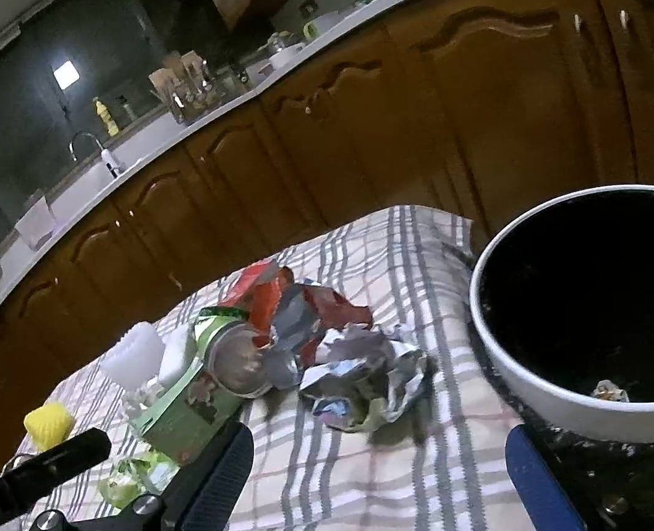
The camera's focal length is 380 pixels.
Prompt: Depth to pixel [453, 459], please. Report lengths in metres.
Response: 0.15

Prompt: Camera distance of pixel [294, 5] (metres)?
Response: 1.75

Prompt: Measure pixel [202, 242] to pixel [453, 459], straight line. Report lengths in metres.
Response: 1.48

Prompt: Measure the straight-line distance from pixel [106, 508] to pixel [193, 144]. Report lengths in metres.
Response: 1.40

Prompt: Say which is more distant from the camera: pixel [193, 144] or pixel [106, 508].
Response: pixel [193, 144]

Prompt: Depth estimate for pixel [202, 242], please. Report lengths in metres.
Response: 1.51

Prompt: How far is pixel [308, 170] from where the picture was taken (metres)?
Response: 1.51

Prompt: Could you estimate how far pixel [243, 70] is from the camera (metres)?
Response: 1.73

